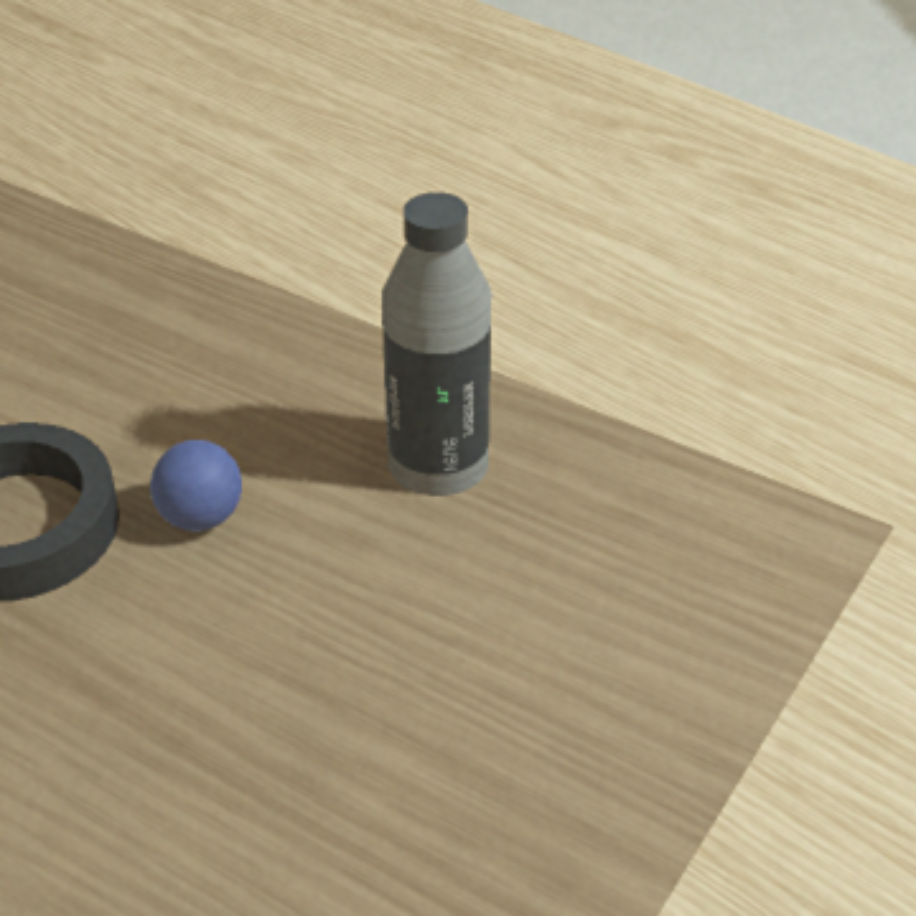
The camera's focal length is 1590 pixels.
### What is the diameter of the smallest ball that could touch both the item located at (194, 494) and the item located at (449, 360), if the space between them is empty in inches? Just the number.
3

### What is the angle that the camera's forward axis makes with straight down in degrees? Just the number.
47

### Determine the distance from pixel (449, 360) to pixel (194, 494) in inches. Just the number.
6

